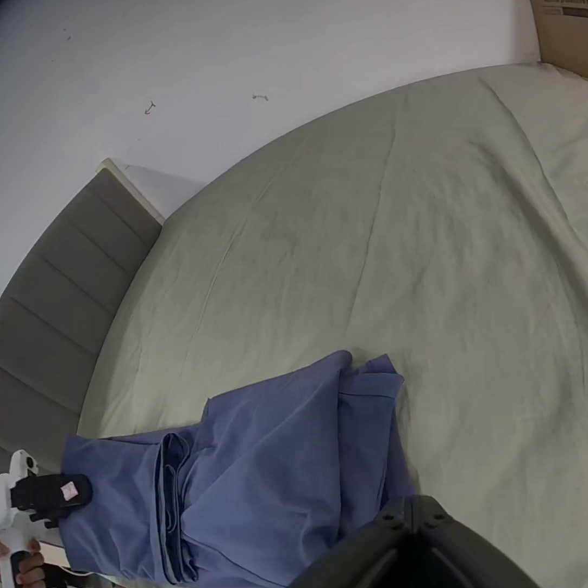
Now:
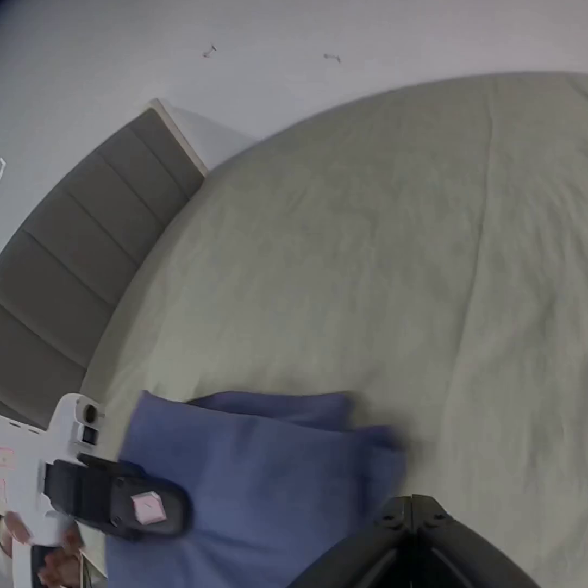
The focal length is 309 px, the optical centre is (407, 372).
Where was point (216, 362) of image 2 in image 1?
[184, 376]
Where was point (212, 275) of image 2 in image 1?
[176, 310]
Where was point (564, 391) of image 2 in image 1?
[430, 336]
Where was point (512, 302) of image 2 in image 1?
[390, 280]
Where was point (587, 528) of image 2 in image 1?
[459, 441]
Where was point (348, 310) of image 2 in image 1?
[274, 313]
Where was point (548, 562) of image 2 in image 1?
[425, 472]
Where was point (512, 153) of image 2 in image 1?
[405, 159]
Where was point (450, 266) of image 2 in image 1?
[346, 264]
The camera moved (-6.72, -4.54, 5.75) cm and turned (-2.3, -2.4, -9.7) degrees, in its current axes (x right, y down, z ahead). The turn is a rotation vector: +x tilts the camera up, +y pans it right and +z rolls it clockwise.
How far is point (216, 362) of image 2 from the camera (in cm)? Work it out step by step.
In image 1: (184, 376)
Lens distortion: too large to triangulate
Depth by eye ≈ 27.9 cm
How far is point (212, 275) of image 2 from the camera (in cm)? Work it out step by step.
In image 1: (176, 310)
Lens distortion: too large to triangulate
Depth by eye ≈ 36.6 cm
